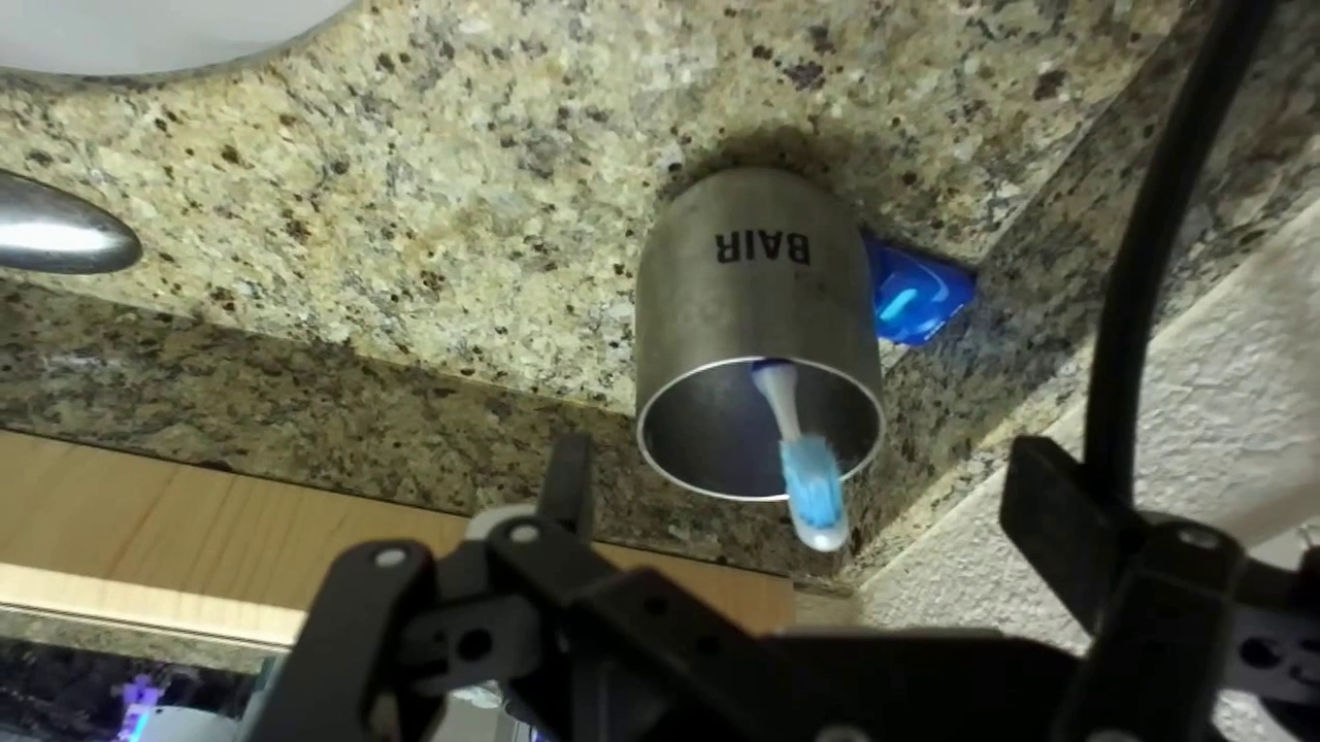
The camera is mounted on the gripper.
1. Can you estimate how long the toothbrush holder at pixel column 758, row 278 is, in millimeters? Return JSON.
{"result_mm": 118}
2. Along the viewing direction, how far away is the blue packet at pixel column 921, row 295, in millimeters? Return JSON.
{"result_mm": 308}
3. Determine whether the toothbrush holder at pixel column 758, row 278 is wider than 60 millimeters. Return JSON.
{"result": true}
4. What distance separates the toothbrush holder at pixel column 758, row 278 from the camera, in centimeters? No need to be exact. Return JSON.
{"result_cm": 23}
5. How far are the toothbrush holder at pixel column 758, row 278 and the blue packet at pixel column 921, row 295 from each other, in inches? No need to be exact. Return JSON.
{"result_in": 4}
